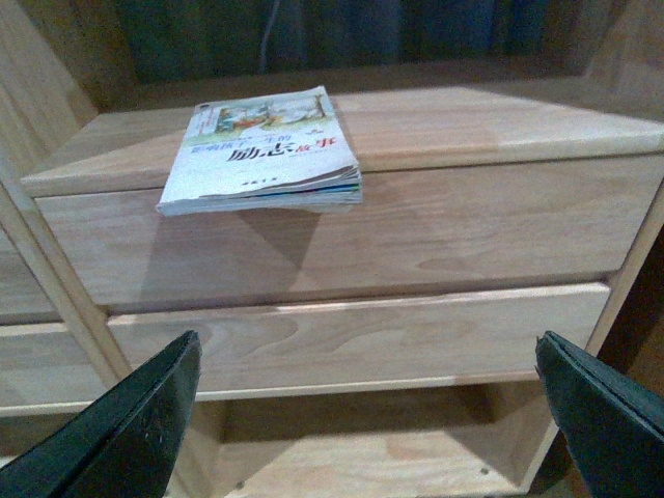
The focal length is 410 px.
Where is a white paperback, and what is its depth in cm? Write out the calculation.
Position in the image: (264, 145)
Edge pixels: (178, 153), (350, 147)
Span in the image = √((350 − 178)² + (153 − 147)²) = 172 px
Actual span ≈ 14.4 cm
Distance from the camera = focal length × actual span ÷ span in the image = 410 × 14.4 ÷ 172 = 34.3 cm
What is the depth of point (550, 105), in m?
0.408
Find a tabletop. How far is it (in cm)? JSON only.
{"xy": [466, 115], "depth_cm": 40.2}
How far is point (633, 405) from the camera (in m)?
0.073
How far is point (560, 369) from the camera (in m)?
0.091
